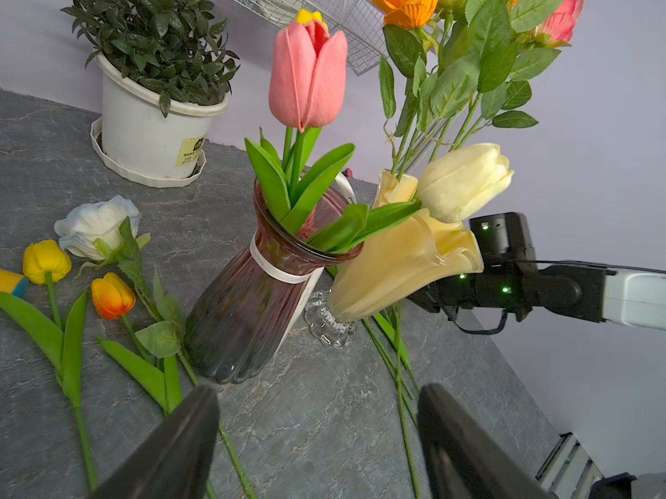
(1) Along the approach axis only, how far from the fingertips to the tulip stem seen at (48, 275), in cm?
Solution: 17.5
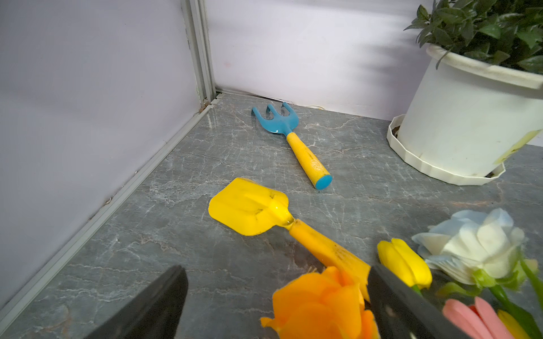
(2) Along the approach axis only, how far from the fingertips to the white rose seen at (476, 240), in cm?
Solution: 4.9
